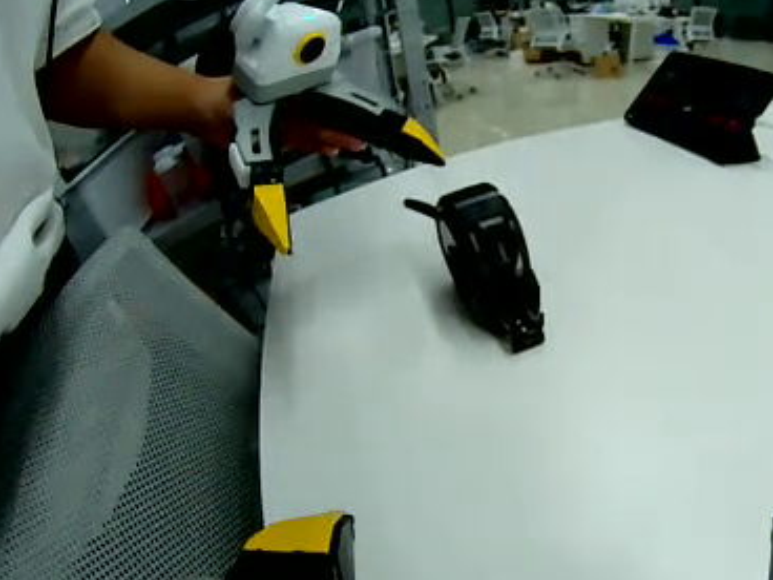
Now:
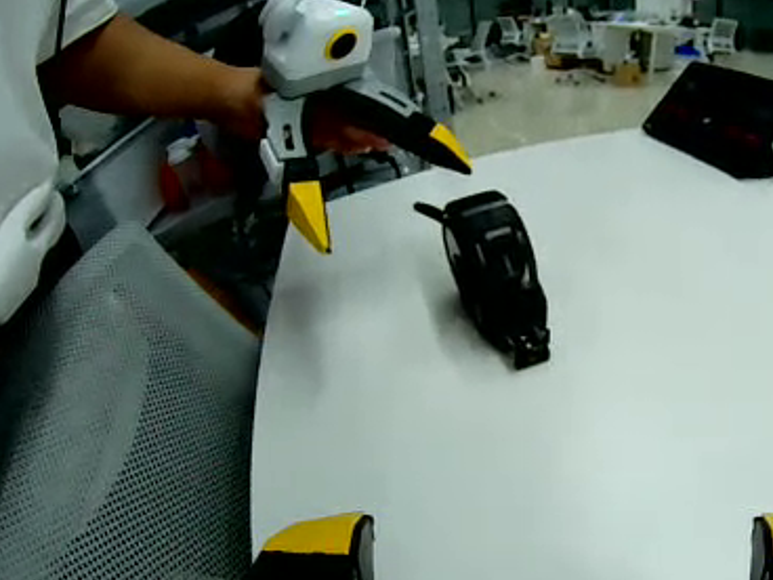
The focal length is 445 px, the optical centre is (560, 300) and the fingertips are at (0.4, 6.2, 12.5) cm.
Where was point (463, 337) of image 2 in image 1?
[459, 325]
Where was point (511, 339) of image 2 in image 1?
[507, 324]
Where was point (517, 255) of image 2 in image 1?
[510, 243]
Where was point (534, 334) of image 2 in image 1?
[528, 318]
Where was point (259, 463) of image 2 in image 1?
[270, 460]
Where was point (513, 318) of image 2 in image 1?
[508, 304]
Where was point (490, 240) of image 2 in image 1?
[484, 229]
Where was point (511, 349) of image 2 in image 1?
[507, 334]
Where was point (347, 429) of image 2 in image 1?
[354, 420]
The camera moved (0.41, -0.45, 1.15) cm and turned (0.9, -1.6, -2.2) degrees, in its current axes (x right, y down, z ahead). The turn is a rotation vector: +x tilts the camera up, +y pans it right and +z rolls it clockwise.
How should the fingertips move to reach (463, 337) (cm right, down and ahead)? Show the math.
Match in image 1: (459, 325)
Lens distortion: small
Corrected for the turn = (459, 325) rotated by (-0.9, 1.6, 2.2) degrees = (471, 328)
Shift in y = 328 - 337 = -9 px, too small to triangulate
Depth ≈ 29.8 cm
Right of the camera ≈ -6.7 cm
Down from the camera ≈ 2.5 cm
Offset = (right, down, depth) - fingertips = (-6.7, 2.5, 29.8) - (0.4, 6.2, 12.5) = (-7.1, -3.7, 17.3) cm
If I closed now, would that point be between the fingertips? no
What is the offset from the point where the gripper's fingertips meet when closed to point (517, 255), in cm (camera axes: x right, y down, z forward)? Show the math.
Match in image 1: (510, 243)
Lens distortion: small
Corrected for the turn = (510, 243) rotated by (-0.9, 1.6, 2.2) degrees = (525, 249)
Shift in x = 525 - 517 = 8 px, too small to triangulate
Depth ≈ 26.8 cm
Right of the camera = (x - centre x) × depth / focal length = (517 - 560) × 26.8 / 445 = -2.6 cm
Down from the camera = (y - centre y) × depth / focal length = (255 - 300) × 26.8 / 445 = -2.7 cm
Offset = (right, down, depth) - fingertips = (-2.6, -2.7, 26.8) - (0.4, 6.2, 12.5) = (-3.0, -8.9, 14.3) cm
If I closed now, would that point be between the fingertips? no
